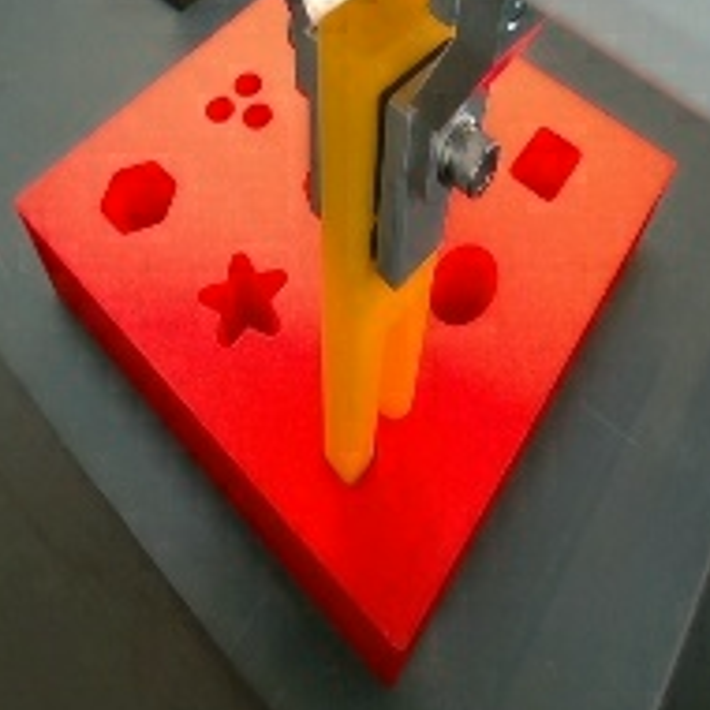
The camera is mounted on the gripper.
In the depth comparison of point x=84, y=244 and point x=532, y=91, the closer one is point x=84, y=244.
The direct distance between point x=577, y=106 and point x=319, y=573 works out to 0.22 m.
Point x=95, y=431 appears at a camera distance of 0.27 m.
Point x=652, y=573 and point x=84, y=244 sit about 0.27 m from each other.
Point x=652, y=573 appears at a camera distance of 0.25 m.
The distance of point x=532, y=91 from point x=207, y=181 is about 0.17 m.
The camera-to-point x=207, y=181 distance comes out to 0.28 m.
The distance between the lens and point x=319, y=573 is 0.22 m.
